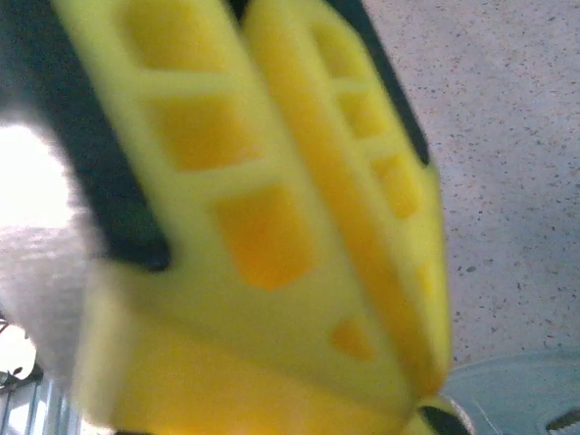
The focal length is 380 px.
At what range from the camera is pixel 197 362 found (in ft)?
0.111

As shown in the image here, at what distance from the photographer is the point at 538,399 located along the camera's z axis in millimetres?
153

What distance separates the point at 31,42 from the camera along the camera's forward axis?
3.2cm

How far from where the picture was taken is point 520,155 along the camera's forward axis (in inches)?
10.41

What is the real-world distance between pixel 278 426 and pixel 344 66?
5.2 centimetres

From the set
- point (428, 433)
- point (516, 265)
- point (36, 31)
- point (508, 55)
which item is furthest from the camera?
point (508, 55)

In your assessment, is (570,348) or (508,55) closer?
(570,348)

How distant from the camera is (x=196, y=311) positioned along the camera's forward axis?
0.106 feet

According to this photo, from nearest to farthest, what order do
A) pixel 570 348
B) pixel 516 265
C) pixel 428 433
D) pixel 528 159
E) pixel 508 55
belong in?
pixel 428 433
pixel 570 348
pixel 516 265
pixel 528 159
pixel 508 55

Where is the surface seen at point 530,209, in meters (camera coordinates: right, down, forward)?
(0.152, -0.005, 0.243)

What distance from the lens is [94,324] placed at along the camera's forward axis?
0.037 metres

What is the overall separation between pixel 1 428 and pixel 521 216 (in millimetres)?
421

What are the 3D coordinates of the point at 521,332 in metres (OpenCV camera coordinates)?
(0.127, 0.063, 0.209)

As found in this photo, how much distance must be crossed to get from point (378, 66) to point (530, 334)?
202 millimetres

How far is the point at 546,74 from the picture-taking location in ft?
0.957

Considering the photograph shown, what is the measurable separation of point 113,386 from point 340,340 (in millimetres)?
25

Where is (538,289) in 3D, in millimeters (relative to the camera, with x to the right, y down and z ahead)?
(141, 41, 217)

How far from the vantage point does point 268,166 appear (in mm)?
42

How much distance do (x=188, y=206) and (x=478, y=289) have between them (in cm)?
23.4

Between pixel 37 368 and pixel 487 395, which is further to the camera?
pixel 37 368

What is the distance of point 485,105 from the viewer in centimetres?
29.7

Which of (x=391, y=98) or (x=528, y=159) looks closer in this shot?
(x=391, y=98)

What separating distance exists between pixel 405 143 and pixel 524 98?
0.283 m
